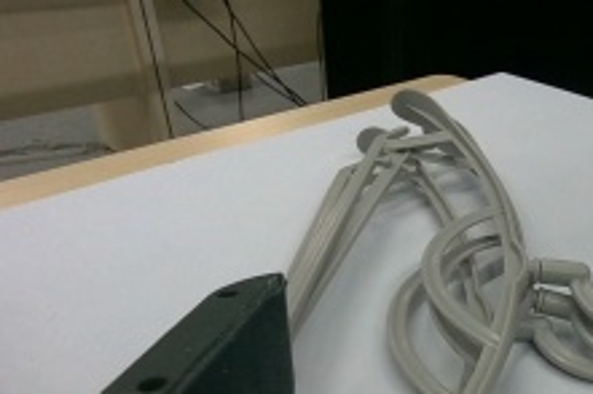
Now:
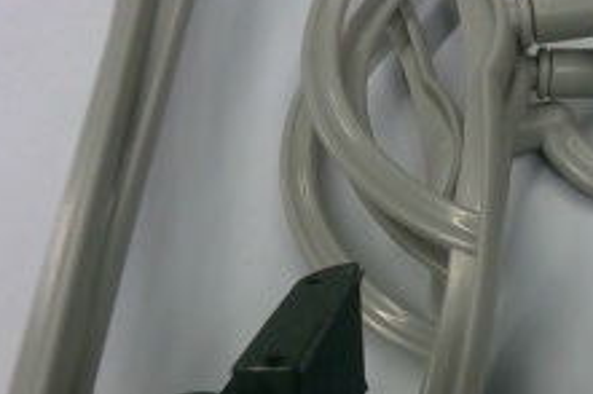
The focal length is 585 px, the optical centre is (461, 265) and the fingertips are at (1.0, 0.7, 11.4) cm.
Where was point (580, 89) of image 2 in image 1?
[558, 312]
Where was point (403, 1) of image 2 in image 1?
[470, 256]
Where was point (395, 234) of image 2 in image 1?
[451, 343]
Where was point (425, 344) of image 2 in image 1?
out of view
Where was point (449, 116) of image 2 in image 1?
[486, 311]
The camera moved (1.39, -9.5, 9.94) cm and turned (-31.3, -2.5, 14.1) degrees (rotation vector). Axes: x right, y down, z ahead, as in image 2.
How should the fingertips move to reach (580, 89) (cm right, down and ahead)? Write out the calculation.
Match in image 1: (558, 312)
Lens distortion: small
Without the rotation = (558, 312) rotated by (31.3, 2.5, -14.1) degrees = (565, -61)
Parallax in y = -61 - 89 = -150 px
Pixels from centre = -61 - 265 = -326 px
Depth = (focal length * move down - pixels from centre * move ahead) / parallax = (585 * (-9.5) - (-326) * 9.94) / (-150) = (-5557.5 - (-3240.44)) / (-150) = -2317.06 / (-150) = 15.4 cm
Right of the camera = (x - centre x) * depth / focal length = (580 - 461) * 15.4 / 585 = 3.1 cm
Down from the camera = (y - centre y) * depth / focal length = (89 - 265) * 15.4 / 585 = -4.6 cm
From the fingertips = (right, down, depth) - fingertips = (3.1, -4.6, 15.4) - (1.0, 0.7, 11.4) = (2.1, -5.3, 4.0) cm
Between the fingers? no
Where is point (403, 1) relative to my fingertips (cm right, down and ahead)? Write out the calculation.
Match in image 1: (470, 256)
Lens distortion: small
Without the rotation = (470, 256) rotated by (31.3, 2.5, -14.1) degrees = (452, -106)
Parallax in y = -106 - 1 = -107 px
Pixels from centre = -106 - 265 = -371 px
Depth = (focal length * move down - pixels from centre * move ahead) / parallax = (585 * (-9.5) - (-371) * 9.94) / (-107) = (-5557.5 - (-3687.74)) / (-107) = -1869.76 / (-107) = 17.5 cm
Right of the camera = (x - centre x) * depth / focal length = (403 - 461) * 17.5 / 585 = -1.7 cm
Down from the camera = (y - centre y) * depth / focal length = (1 - 265) * 17.5 / 585 = -7.9 cm
From the fingertips = (right, down, depth) - fingertips = (-1.7, -7.9, 17.5) - (1.0, 0.7, 11.4) = (-2.7, -8.6, 6.1) cm
Between the fingers? no
